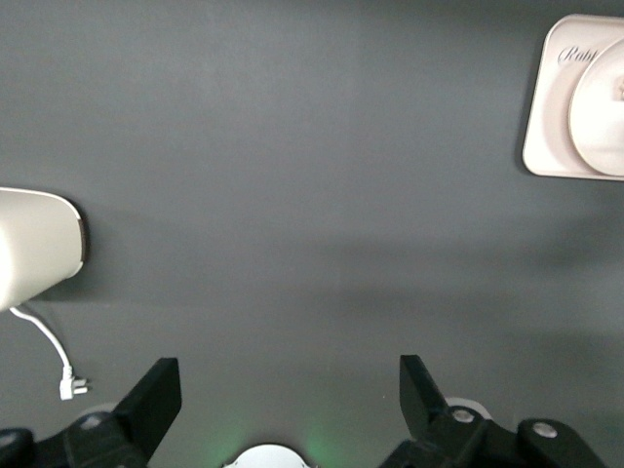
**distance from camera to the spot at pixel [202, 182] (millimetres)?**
Approx. 580 millimeters.

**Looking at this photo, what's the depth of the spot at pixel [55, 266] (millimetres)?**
Approx. 523 millimeters.

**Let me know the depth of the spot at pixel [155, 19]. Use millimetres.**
Approx. 520 millimeters.

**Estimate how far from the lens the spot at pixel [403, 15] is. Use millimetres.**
Approx. 527 millimeters.

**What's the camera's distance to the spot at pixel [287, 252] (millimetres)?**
Approx. 612 millimeters.

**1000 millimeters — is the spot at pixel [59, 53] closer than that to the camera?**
Yep.

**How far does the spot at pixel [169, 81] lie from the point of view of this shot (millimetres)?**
Approx. 541 millimeters.

